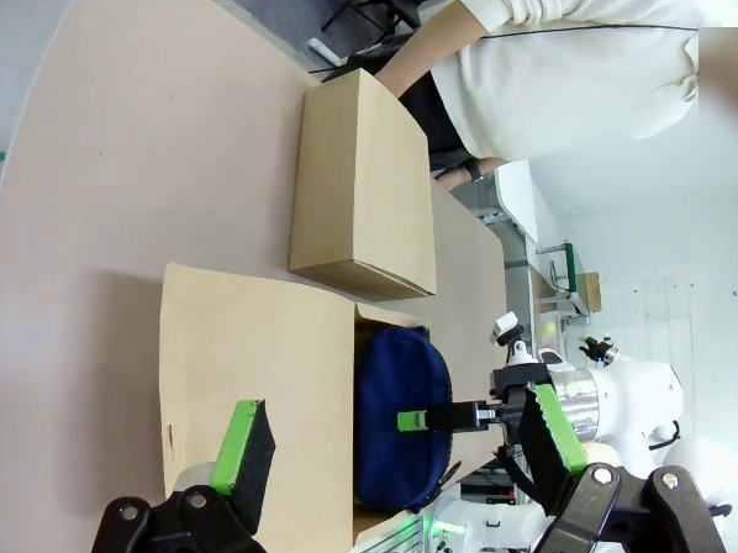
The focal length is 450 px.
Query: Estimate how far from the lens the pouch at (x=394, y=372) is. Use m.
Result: The pouch at (x=394, y=372) sits about 0.51 m away.
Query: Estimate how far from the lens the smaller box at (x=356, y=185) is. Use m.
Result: The smaller box at (x=356, y=185) sits about 0.45 m away.
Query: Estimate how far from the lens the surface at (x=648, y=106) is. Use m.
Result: The surface at (x=648, y=106) sits about 0.69 m away.
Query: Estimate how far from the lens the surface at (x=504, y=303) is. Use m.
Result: The surface at (x=504, y=303) sits about 1.19 m away.
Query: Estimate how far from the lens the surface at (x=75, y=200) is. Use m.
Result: The surface at (x=75, y=200) sits about 0.29 m away.
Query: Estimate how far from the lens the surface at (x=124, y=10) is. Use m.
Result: The surface at (x=124, y=10) sits about 0.32 m away.
